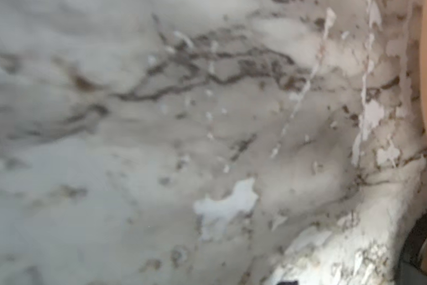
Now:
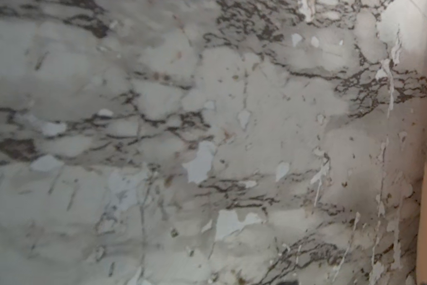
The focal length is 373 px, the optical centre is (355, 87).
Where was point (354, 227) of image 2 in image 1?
[325, 34]
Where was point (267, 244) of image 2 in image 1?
[138, 25]
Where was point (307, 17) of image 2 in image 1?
out of view
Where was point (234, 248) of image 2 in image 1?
[52, 15]
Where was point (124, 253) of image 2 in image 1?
out of view
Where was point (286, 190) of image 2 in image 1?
out of view
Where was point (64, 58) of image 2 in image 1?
out of view
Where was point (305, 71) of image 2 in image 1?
out of view
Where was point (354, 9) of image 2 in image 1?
out of view
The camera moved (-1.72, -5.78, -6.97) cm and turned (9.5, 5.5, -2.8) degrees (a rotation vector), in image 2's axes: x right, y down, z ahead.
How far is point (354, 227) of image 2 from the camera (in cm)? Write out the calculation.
Match in image 1: (325, 34)
Lens distortion: small, but non-square pixels can throw off triangulation
Depth ≈ 17.2 cm
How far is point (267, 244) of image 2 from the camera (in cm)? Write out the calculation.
Match in image 1: (138, 25)
Lens distortion: small, but non-square pixels can throw off triangulation
Depth ≈ 14.1 cm
